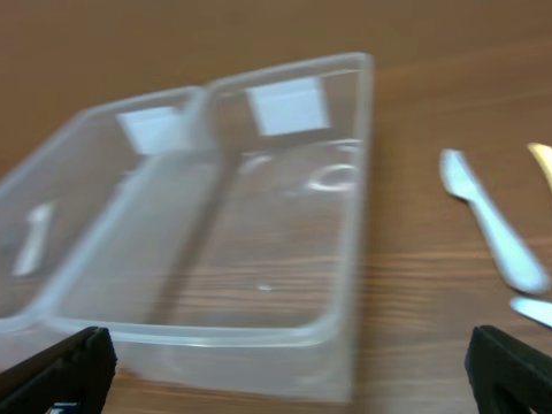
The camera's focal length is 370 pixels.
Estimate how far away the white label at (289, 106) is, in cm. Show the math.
Real size ~ 8.5 cm
Edges: (254, 113), (324, 101)
Size in pixels = sqrt((324 - 254)**2 + (113 - 101)**2) = 71 px
Depth = focal length * real size / size in pixels = 370 * 8.5 / 71 = 44.3 cm
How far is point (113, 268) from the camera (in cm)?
27.9
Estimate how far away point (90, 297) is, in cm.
25.6
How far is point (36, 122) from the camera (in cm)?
74.5
